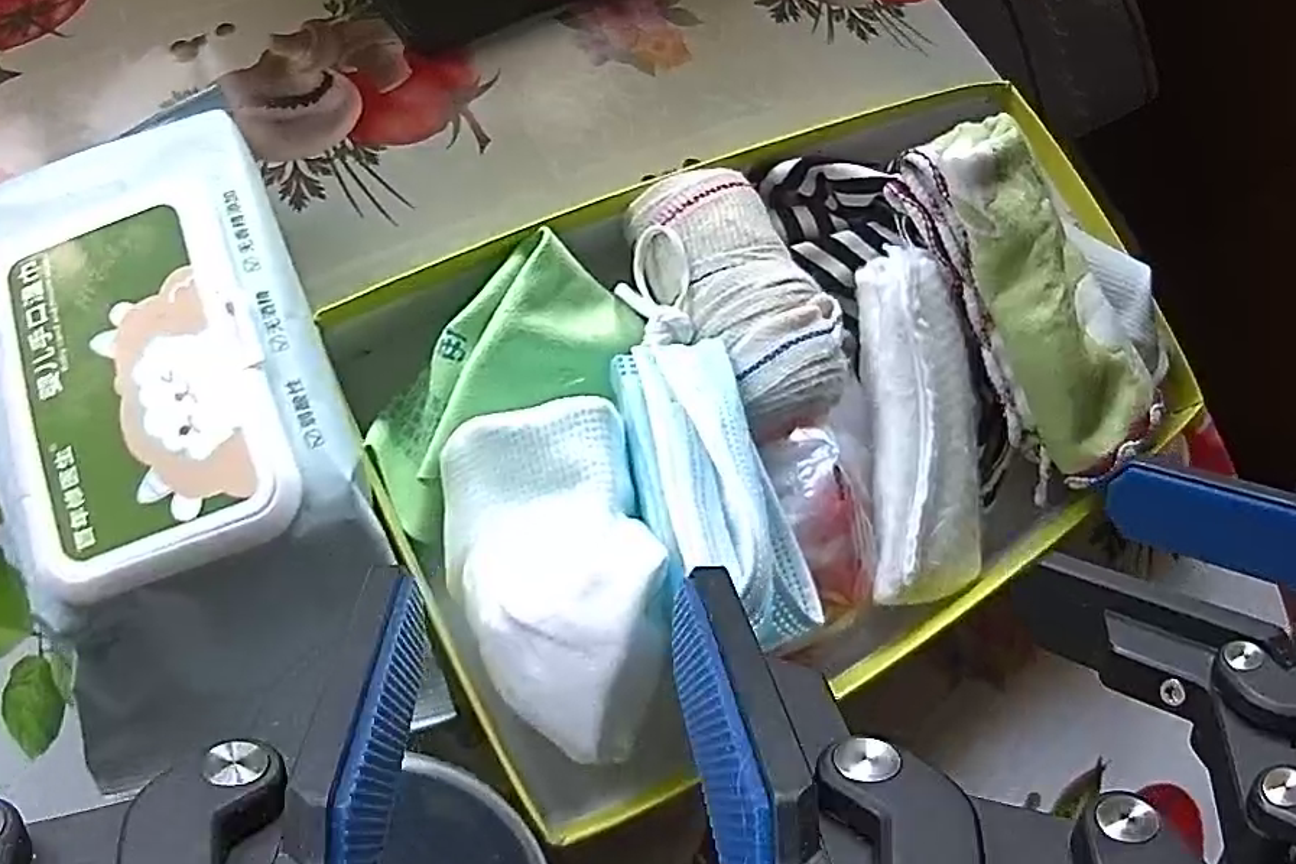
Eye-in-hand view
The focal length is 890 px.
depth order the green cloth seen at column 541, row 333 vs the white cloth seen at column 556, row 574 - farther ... green cloth
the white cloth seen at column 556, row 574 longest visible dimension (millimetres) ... 87
